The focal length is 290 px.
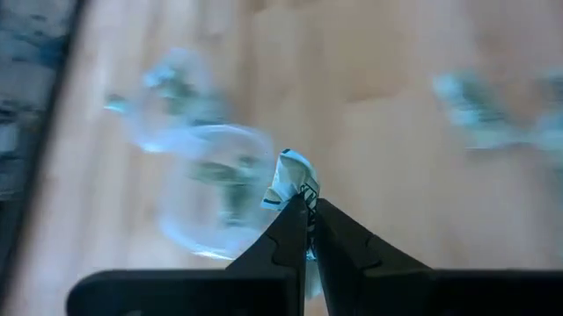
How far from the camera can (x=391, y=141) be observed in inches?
7.72

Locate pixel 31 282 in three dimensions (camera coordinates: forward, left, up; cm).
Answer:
(36.3, 32.6, -15.7)

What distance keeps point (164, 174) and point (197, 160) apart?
46mm

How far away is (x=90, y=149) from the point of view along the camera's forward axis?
390mm

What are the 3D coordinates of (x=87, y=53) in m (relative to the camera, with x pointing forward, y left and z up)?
(0.490, 0.342, 0.188)

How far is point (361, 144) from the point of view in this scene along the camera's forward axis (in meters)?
0.206

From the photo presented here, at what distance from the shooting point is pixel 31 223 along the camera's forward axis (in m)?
0.410

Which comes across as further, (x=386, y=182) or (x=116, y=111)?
(x=116, y=111)

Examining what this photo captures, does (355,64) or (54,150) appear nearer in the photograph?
(355,64)

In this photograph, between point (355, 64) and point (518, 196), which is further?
point (355, 64)

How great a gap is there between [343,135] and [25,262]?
462 mm

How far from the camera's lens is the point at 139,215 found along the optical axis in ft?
0.986

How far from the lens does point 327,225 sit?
0.266 ft

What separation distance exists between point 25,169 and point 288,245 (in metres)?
0.548

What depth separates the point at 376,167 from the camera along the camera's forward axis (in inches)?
7.72

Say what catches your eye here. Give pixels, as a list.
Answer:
- crumpled wrapper [292, 178]

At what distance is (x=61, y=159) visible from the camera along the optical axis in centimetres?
42.4

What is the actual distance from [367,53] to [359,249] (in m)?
0.197
